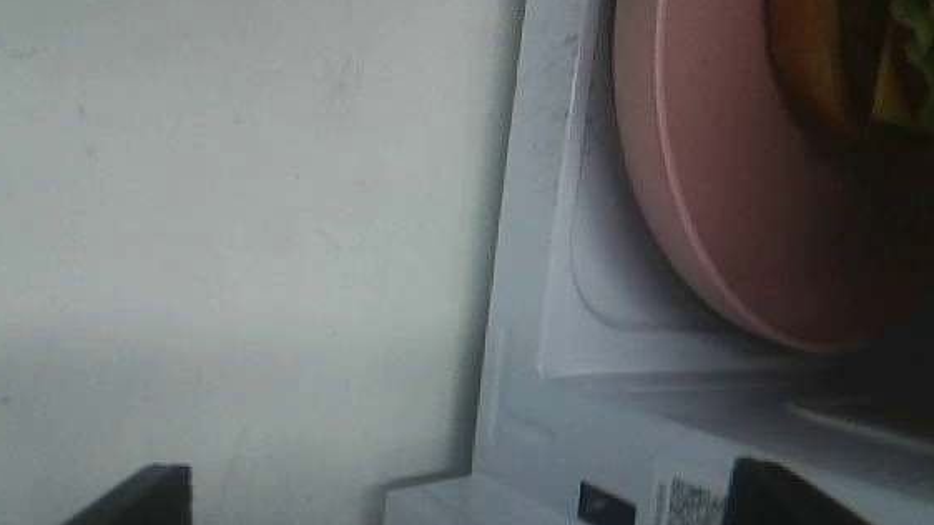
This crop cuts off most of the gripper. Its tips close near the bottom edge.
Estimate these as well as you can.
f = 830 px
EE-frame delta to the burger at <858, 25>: 13 cm to the right / 6 cm up / 18 cm forward
